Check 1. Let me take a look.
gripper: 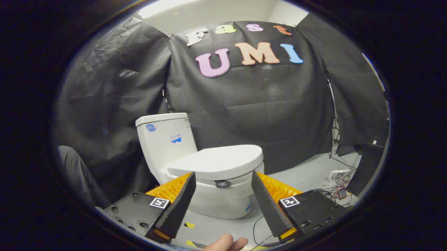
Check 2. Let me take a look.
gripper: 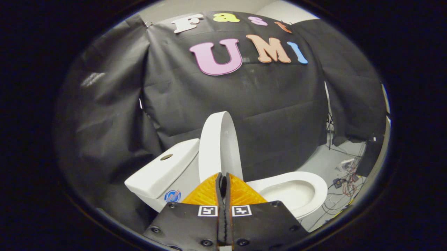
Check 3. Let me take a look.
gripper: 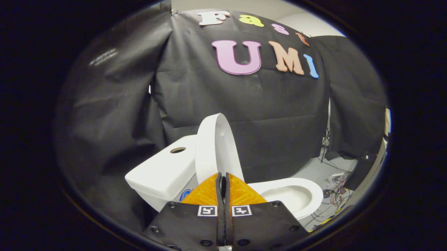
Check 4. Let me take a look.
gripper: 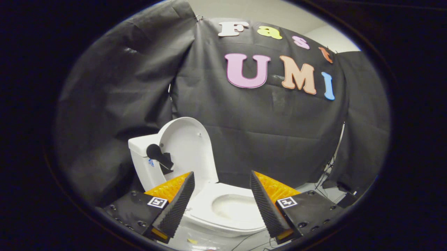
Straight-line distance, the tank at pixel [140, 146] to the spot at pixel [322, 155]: 117.4 cm.
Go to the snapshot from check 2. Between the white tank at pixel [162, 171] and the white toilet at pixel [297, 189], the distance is 49.6 cm.
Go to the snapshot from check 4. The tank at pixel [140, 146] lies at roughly 25.7 cm from the camera.
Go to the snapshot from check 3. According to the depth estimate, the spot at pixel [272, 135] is 68.3 cm from the camera.
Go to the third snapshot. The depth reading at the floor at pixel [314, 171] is 84.1 cm.
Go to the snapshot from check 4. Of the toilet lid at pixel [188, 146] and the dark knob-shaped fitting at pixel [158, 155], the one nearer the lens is the dark knob-shaped fitting.
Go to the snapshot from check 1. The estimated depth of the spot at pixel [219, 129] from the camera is 86.9 cm.
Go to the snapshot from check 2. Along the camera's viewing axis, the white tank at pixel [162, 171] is 20.0 cm out.
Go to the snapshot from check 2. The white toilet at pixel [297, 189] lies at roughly 34.9 cm from the camera.
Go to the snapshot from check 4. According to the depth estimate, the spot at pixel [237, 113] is 69.1 cm from the camera.
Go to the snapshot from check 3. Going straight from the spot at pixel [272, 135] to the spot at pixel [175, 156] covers 60.6 cm.
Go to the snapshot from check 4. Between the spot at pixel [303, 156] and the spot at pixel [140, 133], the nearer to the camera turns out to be the spot at pixel [140, 133].
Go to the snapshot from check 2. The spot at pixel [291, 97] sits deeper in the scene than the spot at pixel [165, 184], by 48.1 cm.
